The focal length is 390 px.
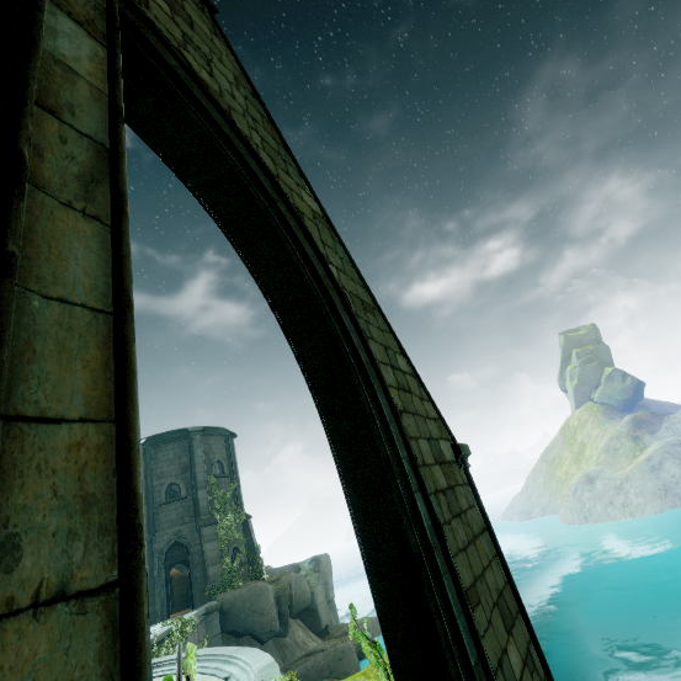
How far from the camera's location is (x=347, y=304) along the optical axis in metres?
4.55

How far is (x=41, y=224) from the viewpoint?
5.43 feet

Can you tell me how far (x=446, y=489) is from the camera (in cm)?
451

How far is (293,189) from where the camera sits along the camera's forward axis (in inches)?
185

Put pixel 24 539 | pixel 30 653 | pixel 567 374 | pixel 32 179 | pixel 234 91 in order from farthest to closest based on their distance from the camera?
pixel 567 374 > pixel 234 91 > pixel 32 179 > pixel 24 539 > pixel 30 653

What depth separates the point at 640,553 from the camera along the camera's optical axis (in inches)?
1137

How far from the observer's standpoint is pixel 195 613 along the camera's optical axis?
17121 millimetres

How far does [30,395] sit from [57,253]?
2.08ft

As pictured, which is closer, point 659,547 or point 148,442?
point 148,442

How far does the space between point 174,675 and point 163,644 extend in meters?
8.14

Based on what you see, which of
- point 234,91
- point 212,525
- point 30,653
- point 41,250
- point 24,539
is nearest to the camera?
point 30,653

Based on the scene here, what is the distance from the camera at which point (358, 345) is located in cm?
440

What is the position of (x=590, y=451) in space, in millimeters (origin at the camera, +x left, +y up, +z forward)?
(-33788, -14852, 51751)

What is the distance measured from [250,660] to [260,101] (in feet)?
23.0

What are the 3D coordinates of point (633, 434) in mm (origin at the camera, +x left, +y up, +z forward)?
(-32020, -10146, 41527)

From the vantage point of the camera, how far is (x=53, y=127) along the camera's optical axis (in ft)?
6.35

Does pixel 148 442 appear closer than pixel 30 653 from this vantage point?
No

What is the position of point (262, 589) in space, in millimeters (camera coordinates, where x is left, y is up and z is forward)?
(3916, -12804, 21118)

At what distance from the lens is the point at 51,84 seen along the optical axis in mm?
2047

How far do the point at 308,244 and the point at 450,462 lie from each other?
3292 millimetres

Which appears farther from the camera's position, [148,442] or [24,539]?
[148,442]

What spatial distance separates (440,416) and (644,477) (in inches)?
1597

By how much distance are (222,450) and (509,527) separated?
50.4 meters
